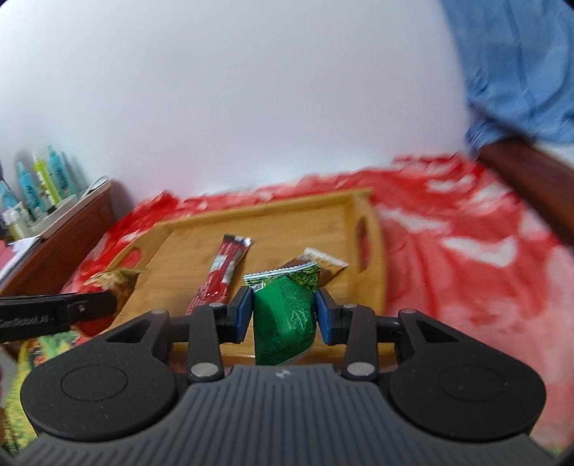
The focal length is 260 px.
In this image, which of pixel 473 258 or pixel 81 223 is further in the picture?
pixel 81 223

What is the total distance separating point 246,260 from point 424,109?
48.6 centimetres

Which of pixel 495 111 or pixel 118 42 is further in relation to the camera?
pixel 118 42

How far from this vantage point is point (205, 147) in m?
0.607

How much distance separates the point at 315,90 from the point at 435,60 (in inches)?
10.97

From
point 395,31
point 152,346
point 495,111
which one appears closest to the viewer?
point 152,346

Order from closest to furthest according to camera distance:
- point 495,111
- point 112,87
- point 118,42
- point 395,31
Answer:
point 495,111, point 395,31, point 118,42, point 112,87

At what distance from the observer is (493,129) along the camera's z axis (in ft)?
1.283

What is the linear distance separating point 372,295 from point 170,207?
572mm

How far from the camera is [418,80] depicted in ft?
1.484

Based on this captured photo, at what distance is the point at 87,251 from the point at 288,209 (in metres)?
0.538

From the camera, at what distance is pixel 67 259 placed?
47.8cm

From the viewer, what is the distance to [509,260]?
0.212m

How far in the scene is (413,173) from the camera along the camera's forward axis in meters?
0.452

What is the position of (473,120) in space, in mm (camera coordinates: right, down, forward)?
(437, -247, 466)

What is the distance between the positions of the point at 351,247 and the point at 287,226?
0.107m

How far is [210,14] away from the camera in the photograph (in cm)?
42.8

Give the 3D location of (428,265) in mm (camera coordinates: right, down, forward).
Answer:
(143, 38, 236)

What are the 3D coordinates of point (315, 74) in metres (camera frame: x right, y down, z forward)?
(0.065, -0.318, 0.486)

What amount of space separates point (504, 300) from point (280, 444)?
0.818ft

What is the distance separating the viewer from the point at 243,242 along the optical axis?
0.337 m

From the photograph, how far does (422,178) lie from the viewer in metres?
0.428

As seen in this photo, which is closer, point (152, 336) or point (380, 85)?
point (152, 336)
